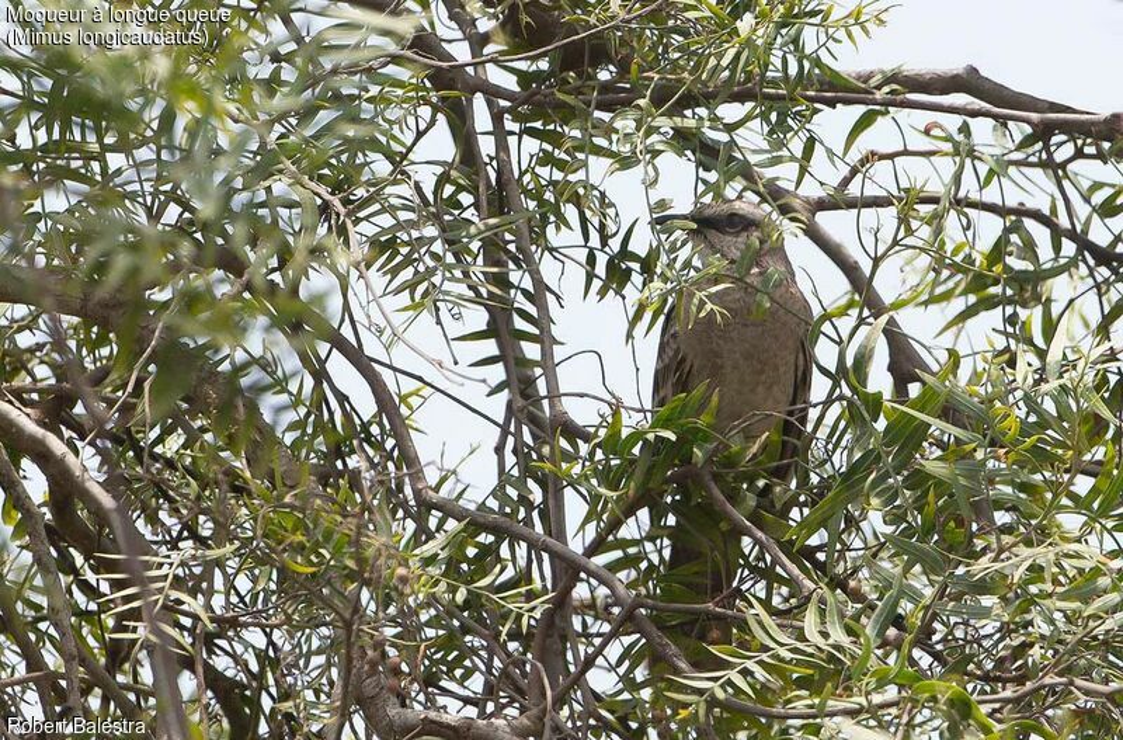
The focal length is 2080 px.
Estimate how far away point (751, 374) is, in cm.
106.5
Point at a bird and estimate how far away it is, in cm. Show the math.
Position in the image: (740, 385)
Endpoints: (702, 663), (753, 204)
Size in the image = sqrt((753 - 702)**2 + (663 - 204)**2) = 462 px
Real size ~ 23.5 cm
Depth = focal length * real size / size in the image = 2080 * 23.5 / 462 = 105.8 cm
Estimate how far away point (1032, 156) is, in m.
0.835
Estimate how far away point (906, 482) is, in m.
0.749
